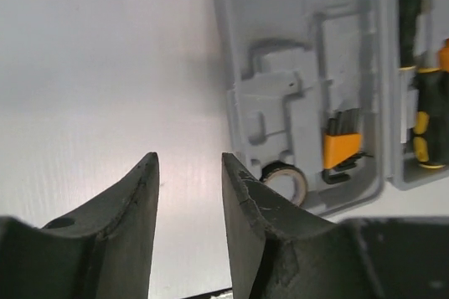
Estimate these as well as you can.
Input: What is the lateral distance, with direction, from the gripper tips to the grey tool case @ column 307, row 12, in cm? Roughly is fine.
Output: right: 9
Input: teleop check: sideways distance from claw to the black-and-yellow screwdriver @ column 432, row 130, in cm? Roughly is fine.
Output: right: 20
Input: how far is the black-and-yellow screwdriver @ column 432, row 130 in front of gripper along the direction its pointing
Use cm. Roughly is fine. Digits only.
Output: 8
Input: How much farther forward along the tool axis is the grey tool case than the fingertips, in cm? Roughly is fine. Digits only.
Output: 13
